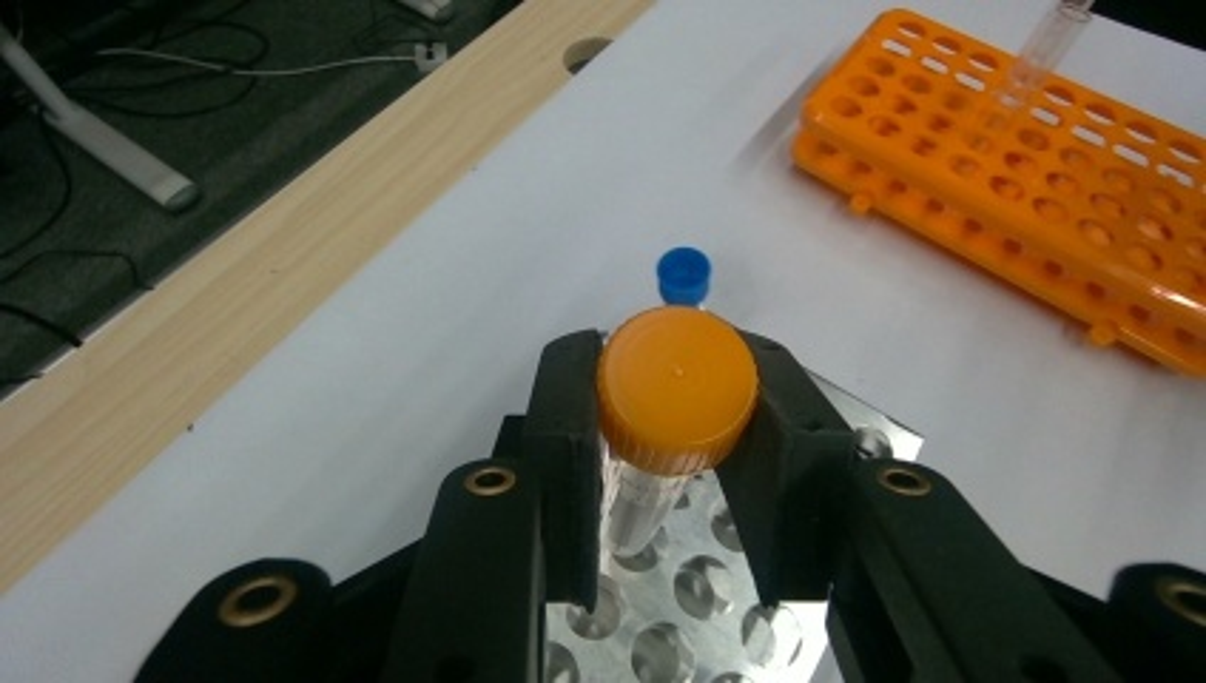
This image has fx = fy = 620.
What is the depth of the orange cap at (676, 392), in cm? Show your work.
Real size ≈ 2.5 cm
Edges: (676, 308), (676, 473)
Size in the image = 473 − 308 = 165 px
Distance = focal length × real size ÷ size in the image = 620 × 2.5 ÷ 165 = 9.4 cm
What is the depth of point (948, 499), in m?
0.067
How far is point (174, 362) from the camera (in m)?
0.319
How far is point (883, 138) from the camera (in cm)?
31.8
